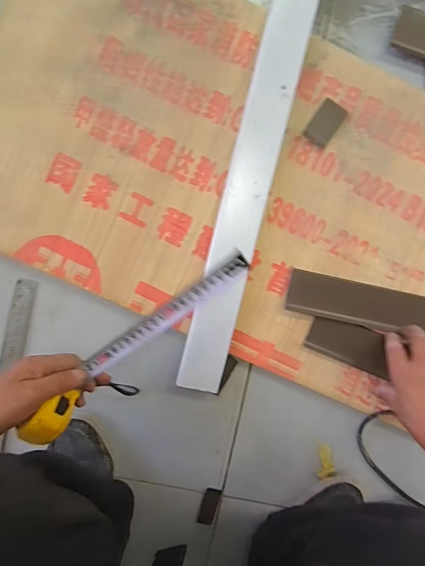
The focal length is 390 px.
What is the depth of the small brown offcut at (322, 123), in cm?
52.9
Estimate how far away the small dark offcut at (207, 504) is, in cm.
58.1
